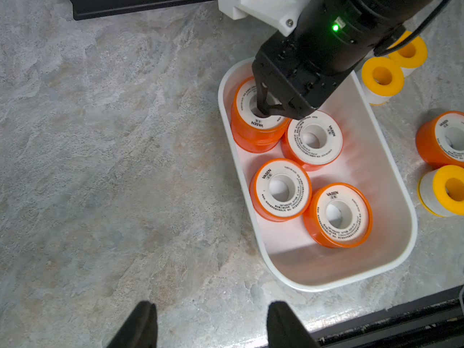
How much farther forward along the gripper's axis is the orange plastic spool located at (451, 138) than the fingertips? About 24.8 cm.
If the hand keeps moving straight where it points, how far until the fingertips are level with the yellow roll located at (449, 188)? Close to 20.5 cm.
How far should you strafe to line up with the white storage box located at (311, 267)? About 11.5 cm right, I think.
Quick check: fingertips to the white storage box located at (311, 267), along the approach axis, how far? The white storage box located at (311, 267) is 14.2 cm ahead.
Determine if the orange plastic spool located at (451, 138) is positioned left of the end effector. True or false? false
Identify whether the yellow roll located at (449, 188) is left or right of the gripper in the image. I'm going with right.
